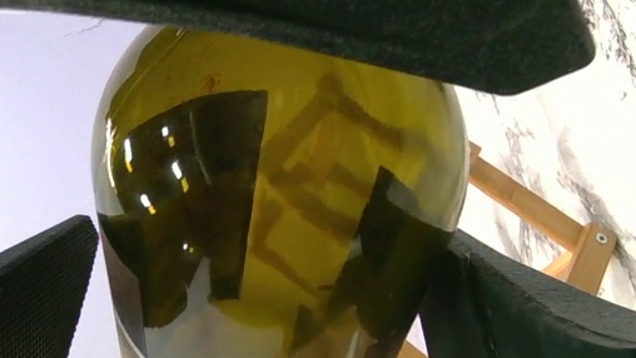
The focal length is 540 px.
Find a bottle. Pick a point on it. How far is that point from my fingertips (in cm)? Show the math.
Where the fingertips would meet: pixel (250, 228), depth ≈ 14.9 cm
Bottle: pixel (281, 152), depth ≈ 8.3 cm
Forward = object depth - fingertip depth = 8.3 - 14.9 = -6.6 cm
Right of the fingertips ≈ 0.8 cm
Down from the fingertips ≈ -2.0 cm
Total distance = sqrt(forward^2 + right^2 + down^2) = sqrt((-6.6)^2 + 0.8^2 + (-2.0)^2) = 6.9 cm
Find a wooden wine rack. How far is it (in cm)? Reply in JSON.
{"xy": [579, 265], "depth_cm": 34.8}
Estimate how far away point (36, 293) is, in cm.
11.2
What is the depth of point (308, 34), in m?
0.067
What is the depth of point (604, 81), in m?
0.367
